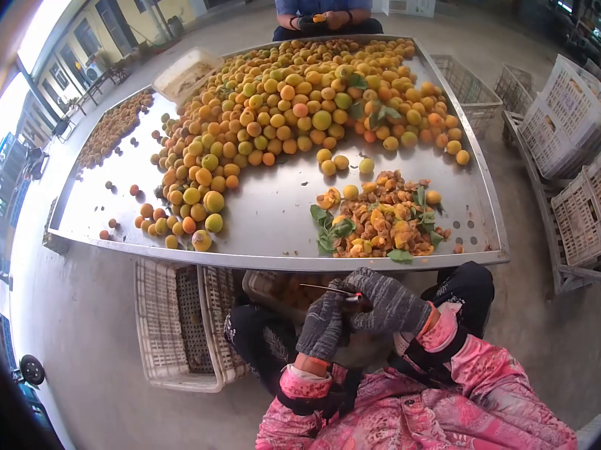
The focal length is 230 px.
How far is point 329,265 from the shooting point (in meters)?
0.407

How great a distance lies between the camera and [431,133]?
19.96 inches

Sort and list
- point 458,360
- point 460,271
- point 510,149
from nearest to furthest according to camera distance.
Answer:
1. point 458,360
2. point 460,271
3. point 510,149

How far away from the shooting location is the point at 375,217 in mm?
428

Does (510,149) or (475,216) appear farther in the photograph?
(510,149)

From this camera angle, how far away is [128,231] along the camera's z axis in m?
0.615

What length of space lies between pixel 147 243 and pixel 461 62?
7.001 feet

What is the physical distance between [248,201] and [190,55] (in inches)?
35.57

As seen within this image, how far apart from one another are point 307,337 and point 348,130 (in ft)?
1.710

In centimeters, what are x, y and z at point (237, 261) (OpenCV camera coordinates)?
(-12.8, 7.4, 45.4)

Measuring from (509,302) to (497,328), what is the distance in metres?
0.116

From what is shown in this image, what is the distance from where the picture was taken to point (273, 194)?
557 millimetres

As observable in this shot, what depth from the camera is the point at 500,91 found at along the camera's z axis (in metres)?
0.868

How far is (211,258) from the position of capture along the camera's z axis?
0.472m

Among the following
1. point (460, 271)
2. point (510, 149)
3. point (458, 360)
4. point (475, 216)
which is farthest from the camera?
point (510, 149)

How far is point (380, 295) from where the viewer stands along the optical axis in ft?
0.948

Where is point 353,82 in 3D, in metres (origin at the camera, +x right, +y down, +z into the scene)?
(0.131, -0.371, 0.504)

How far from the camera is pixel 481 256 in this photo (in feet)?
1.112

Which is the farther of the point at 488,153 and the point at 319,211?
the point at 488,153

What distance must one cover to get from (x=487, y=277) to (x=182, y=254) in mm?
626

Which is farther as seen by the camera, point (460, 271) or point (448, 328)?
point (460, 271)

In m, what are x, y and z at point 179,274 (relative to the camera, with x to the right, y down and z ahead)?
(-0.551, 0.227, 0.930)

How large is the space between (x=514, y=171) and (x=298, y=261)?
1.105 meters
